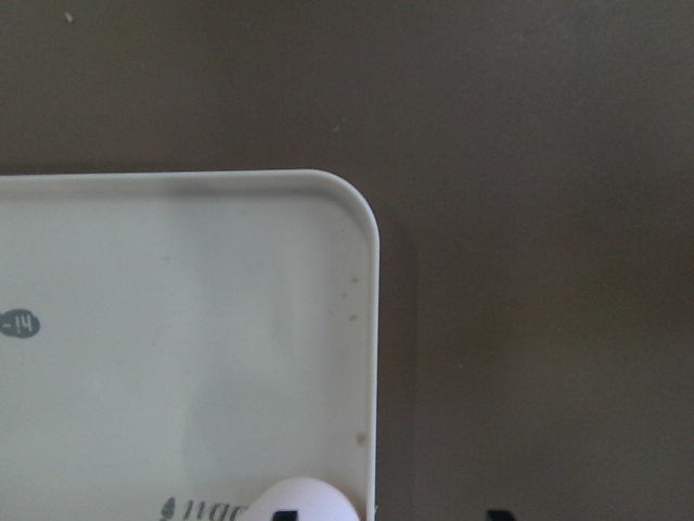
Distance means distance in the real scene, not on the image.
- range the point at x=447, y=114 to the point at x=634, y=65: 3.2 inches
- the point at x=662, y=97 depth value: 8.5 inches
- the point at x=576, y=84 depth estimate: 8.7 inches
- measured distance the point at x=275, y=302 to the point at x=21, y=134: 6.8 inches
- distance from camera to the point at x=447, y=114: 9.1 inches
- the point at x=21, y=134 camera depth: 10.8 inches
